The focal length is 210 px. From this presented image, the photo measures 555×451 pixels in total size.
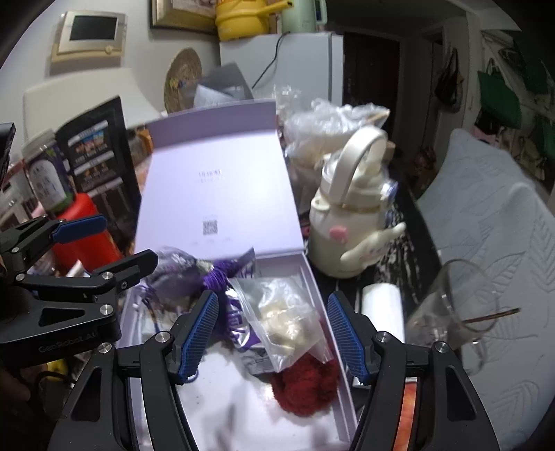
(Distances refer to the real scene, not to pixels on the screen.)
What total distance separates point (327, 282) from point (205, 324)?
21.8 cm

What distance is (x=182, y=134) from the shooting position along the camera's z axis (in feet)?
1.02

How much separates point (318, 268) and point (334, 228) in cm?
7.8

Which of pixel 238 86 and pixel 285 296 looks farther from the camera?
pixel 238 86

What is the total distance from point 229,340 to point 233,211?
0.521 ft

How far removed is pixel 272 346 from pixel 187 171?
0.27m

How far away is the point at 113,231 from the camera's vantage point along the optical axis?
30.5 centimetres

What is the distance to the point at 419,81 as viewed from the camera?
178.5 centimetres

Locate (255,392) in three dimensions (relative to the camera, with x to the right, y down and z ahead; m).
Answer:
(-0.018, 0.161, 0.178)

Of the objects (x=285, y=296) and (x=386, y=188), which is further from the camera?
(x=386, y=188)

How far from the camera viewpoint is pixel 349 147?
0.17 m

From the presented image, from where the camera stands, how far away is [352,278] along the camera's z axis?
287 millimetres

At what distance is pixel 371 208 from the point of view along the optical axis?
8.21 inches

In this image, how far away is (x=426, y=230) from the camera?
35.9 cm

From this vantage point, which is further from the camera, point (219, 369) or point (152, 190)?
point (152, 190)

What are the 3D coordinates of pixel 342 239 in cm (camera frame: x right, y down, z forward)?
(7.5, 0.3, 22.2)

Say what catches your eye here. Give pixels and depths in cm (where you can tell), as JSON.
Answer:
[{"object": "purple foil packet", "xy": [242, 328], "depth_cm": 18.0}, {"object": "white roll", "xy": [383, 304], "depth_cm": 22.1}, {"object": "clear glass mug", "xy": [454, 305]}, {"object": "fuzzy dark red ball", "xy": [305, 385], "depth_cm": 14.3}, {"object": "cream character water bottle", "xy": [347, 236]}]

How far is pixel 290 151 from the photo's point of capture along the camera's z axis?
0.31m
